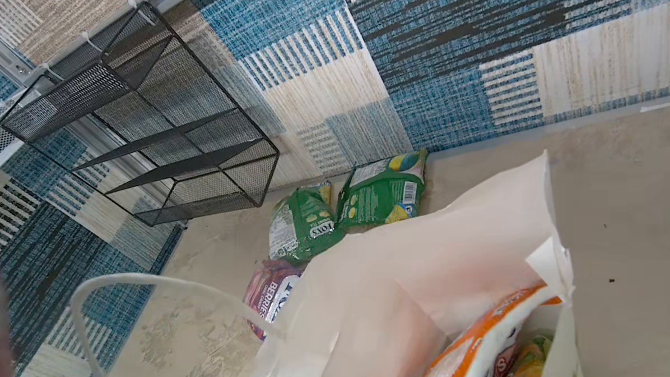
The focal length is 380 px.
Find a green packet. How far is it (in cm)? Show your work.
Position in the image: (382, 187)
Opposite edges: (339, 204), (423, 181)
Size in the image = √((423 - 339)² + (204 - 181)²) = 87 px
Actual size ≈ 14.5 cm
Distance from the camera = focal length × actual size / size in the image = 380 × 14.5 / 87 = 63.3 cm
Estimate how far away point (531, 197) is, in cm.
17.8
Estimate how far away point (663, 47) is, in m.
0.469
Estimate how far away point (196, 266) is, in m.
0.797
